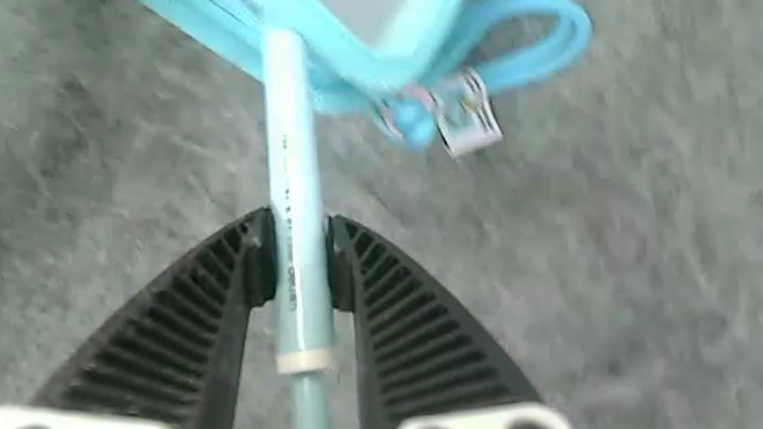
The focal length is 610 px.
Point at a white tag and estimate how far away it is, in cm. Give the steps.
Location: (467, 124)
Edge pixels: (451, 79), (476, 149)
Size in the image = sqrt((476 - 451)**2 + (149 - 79)**2) = 74 px
Physical size ~ 3.1 cm
Distance from the camera = focal length * physical size / size in the image = 610 * 3.1 / 74 = 25.6 cm
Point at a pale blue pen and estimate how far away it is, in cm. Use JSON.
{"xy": [305, 316], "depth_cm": 12.7}
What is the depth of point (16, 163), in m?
0.238
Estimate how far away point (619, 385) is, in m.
0.258
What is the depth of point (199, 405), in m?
0.080
